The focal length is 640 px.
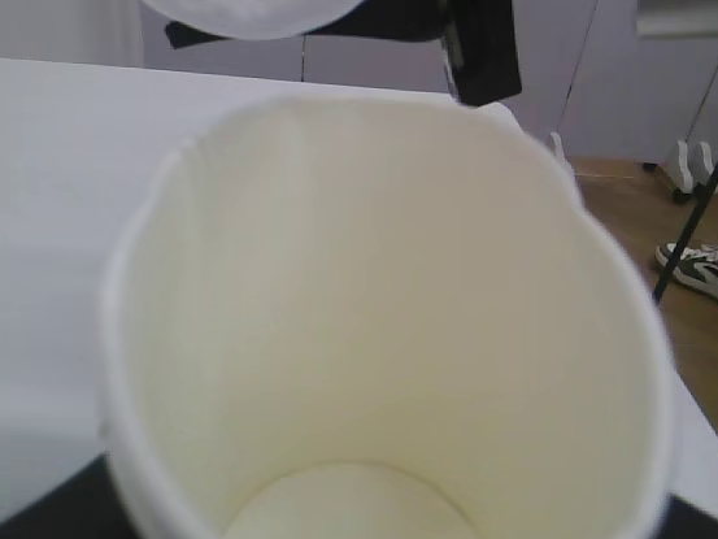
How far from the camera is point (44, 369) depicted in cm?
22.6

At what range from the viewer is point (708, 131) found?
2026 millimetres

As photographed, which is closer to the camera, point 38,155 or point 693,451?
point 693,451

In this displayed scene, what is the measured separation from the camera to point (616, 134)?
198.5 centimetres

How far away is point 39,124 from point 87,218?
11.7 centimetres

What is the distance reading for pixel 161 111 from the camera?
41.3cm

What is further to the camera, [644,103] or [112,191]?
[644,103]

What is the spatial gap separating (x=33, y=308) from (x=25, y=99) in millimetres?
219

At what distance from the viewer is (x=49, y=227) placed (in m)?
0.296

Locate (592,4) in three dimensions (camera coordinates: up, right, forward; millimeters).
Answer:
(710, 625, 1719)

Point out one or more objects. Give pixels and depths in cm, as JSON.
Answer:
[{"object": "shoe", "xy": [714, 270], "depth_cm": 154.0}]

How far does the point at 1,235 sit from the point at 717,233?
6.309ft

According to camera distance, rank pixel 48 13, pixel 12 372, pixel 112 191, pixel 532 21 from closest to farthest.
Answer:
pixel 12 372 < pixel 112 191 < pixel 48 13 < pixel 532 21

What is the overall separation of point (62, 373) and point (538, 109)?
6.046ft

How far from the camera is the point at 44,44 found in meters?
1.027

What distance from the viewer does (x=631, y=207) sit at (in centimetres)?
191.2

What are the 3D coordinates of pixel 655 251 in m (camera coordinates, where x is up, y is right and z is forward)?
(0.049, 0.781, 1.720)

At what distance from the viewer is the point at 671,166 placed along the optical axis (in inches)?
80.44
